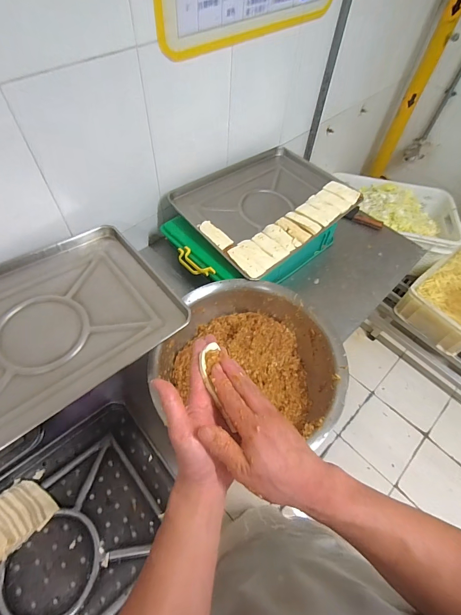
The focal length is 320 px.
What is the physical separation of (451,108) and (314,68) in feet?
3.385

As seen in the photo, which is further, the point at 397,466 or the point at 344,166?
the point at 344,166

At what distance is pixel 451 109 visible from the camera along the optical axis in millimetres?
1720

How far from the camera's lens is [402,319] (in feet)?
5.715

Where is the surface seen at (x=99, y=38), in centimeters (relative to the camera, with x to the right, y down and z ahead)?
(-26.6, -54.7, 65.6)

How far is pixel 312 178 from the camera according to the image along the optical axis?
122.0 centimetres

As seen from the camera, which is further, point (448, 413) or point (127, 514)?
point (448, 413)

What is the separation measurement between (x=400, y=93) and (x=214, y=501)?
7.138 feet

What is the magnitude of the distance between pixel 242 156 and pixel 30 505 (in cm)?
120.6

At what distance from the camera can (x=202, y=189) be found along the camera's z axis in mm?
1118

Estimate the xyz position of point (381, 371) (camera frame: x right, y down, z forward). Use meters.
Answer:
(0.827, 0.350, 1.767)

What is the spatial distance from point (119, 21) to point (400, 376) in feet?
6.068

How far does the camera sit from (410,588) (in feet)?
1.057

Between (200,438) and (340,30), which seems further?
(340,30)

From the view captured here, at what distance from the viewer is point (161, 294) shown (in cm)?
78.1

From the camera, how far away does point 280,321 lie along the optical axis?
37.00 inches

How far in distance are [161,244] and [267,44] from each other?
2.257ft

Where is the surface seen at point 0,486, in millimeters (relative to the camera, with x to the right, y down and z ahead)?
(-507, 395, 711)

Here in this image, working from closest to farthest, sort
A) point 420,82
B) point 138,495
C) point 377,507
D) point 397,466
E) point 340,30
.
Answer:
point 377,507 → point 138,495 → point 340,30 → point 397,466 → point 420,82

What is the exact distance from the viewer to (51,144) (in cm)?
72.4

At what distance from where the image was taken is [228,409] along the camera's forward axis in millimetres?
394

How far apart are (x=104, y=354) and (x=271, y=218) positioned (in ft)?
2.203

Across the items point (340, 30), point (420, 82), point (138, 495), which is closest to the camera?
point (138, 495)
